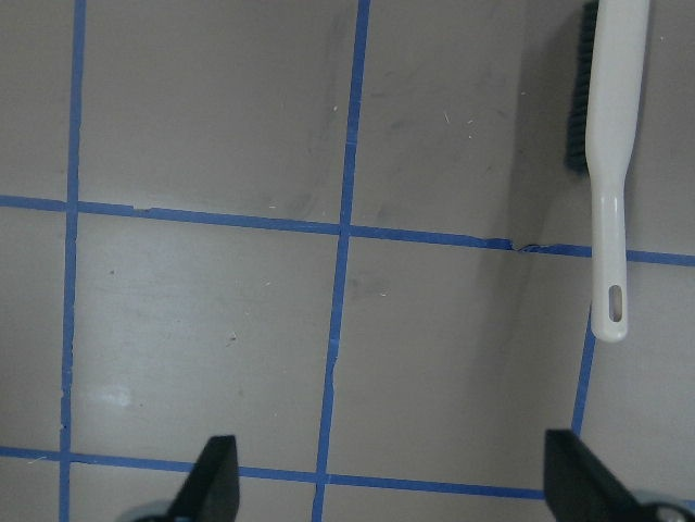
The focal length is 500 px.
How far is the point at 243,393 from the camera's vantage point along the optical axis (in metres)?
0.473

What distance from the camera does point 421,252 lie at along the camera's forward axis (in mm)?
458

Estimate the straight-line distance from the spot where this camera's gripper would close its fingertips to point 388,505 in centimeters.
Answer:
37.6

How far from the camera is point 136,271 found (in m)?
0.457

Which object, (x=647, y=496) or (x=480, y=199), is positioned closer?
(x=480, y=199)

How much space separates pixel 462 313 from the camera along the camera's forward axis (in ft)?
1.527

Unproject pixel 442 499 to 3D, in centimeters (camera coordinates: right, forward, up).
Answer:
(9.1, 49.0, -23.1)

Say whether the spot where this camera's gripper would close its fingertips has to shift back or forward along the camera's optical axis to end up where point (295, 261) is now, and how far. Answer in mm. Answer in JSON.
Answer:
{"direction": "forward", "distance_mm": 297}

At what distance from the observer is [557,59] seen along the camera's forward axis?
43.6 centimetres

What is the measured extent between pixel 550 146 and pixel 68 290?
1.482ft

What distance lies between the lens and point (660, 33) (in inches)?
17.06

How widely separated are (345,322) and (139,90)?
0.272 metres

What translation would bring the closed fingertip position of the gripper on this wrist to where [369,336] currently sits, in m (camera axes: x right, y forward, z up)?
(0.007, 0.307, -0.011)

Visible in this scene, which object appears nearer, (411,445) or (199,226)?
(199,226)

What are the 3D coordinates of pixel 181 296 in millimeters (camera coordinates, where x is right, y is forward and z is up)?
(-152, 460, -31)

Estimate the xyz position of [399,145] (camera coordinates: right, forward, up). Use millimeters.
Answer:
(44, 445, 104)

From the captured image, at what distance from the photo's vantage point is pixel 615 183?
39.2 centimetres

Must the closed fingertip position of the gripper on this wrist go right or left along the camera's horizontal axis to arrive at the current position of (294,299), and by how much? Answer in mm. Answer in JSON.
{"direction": "left", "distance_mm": 62}

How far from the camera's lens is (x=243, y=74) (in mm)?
435

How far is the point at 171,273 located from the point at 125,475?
0.204 meters

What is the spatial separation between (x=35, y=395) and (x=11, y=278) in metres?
0.111

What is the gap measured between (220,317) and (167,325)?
5.0cm

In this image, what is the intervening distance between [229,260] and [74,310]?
15.1 cm

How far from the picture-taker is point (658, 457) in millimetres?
487

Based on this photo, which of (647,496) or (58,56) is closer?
(58,56)
